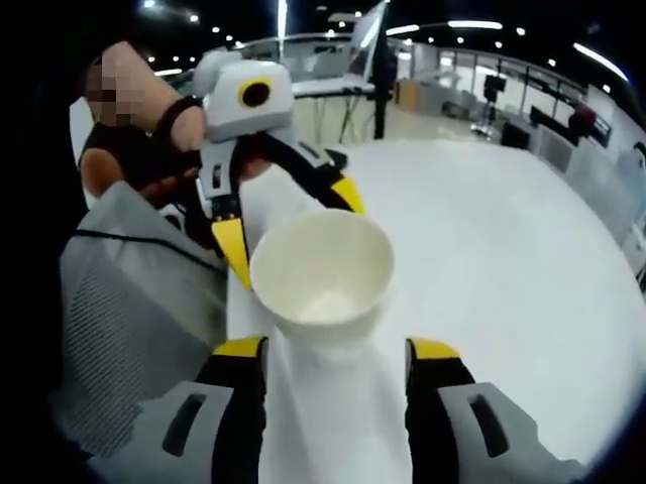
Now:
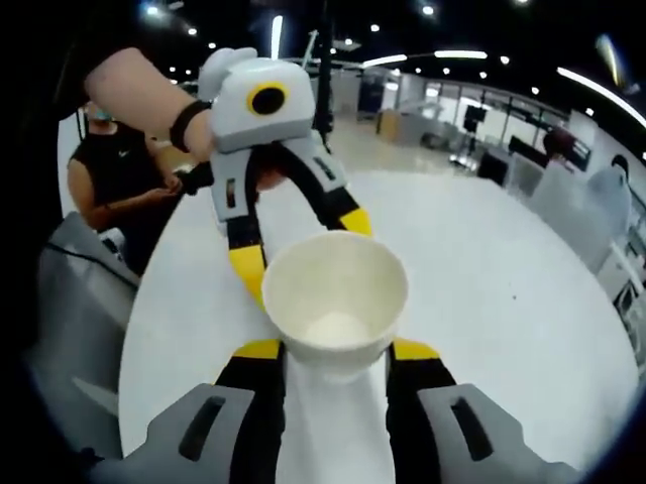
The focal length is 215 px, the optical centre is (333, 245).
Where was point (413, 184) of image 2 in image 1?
[474, 153]
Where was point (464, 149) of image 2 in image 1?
[485, 118]
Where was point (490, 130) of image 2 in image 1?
[509, 100]
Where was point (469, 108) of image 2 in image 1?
[488, 78]
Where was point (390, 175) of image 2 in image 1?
[452, 144]
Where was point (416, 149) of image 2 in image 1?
[437, 118]
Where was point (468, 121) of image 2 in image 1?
[488, 91]
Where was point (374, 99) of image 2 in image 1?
[391, 69]
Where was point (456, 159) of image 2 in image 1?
[478, 128]
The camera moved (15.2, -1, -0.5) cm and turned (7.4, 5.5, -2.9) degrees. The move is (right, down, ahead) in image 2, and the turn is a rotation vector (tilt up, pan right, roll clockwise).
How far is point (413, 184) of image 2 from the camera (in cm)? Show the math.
In image 1: (474, 153)
Lens distortion: too large to triangulate
Estimated depth ≈ 57.7 cm
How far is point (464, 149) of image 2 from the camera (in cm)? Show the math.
In image 1: (485, 118)
Lens distortion: too large to triangulate
Estimated depth ≈ 410.1 cm
